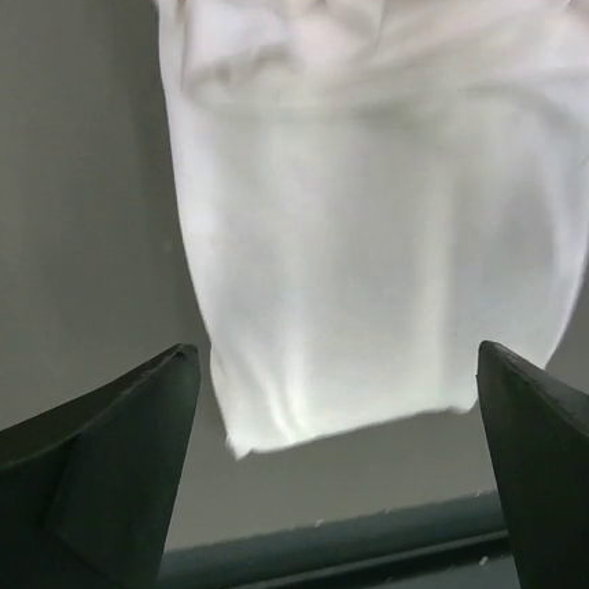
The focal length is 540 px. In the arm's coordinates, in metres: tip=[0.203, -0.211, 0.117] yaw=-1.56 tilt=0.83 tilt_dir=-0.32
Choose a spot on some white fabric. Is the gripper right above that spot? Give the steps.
White fabric: at (387, 118)
Spot straight below the gripper: (270, 313)
Offset right in the picture: about 0.050 m
Offset up in the picture: about 0.083 m
Picture right, in the arm's axes = (cos(yaw), sin(yaw)) = (cos(-1.56), sin(-1.56)) = (0.011, -1.000)
Picture up, in the arm's axes = (-sin(yaw), cos(yaw)) = (1.000, 0.011)
Move = offset right * picture right + offset up * picture up = 0.050 * (0.011, -1.000) + 0.083 * (1.000, 0.011) = (0.084, -0.049) m
New position = tip + move = (0.203, -0.211) + (0.084, -0.049) = (0.287, -0.260) m
Length of the move = sqrt(0.084^2 + (-0.049)^2) = 0.097 m
Lined up (within 0.02 m)? 0.097 >= 0.02, so no
